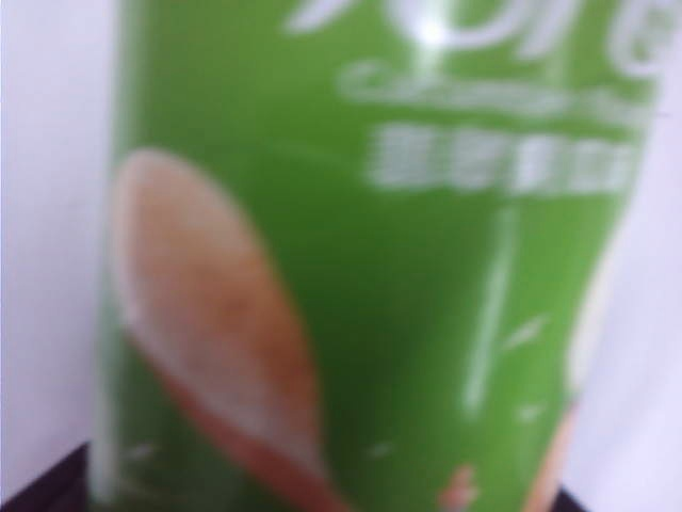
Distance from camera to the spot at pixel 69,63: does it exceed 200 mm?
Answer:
nope
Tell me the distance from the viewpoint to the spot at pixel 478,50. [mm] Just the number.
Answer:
99
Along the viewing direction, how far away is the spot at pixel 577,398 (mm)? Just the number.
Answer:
118
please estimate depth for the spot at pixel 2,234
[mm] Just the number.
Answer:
100
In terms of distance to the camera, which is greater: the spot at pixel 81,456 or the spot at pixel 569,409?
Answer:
spot at pixel 569,409
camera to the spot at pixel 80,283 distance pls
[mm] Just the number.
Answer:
103
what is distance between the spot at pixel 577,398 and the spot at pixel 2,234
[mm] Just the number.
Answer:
134
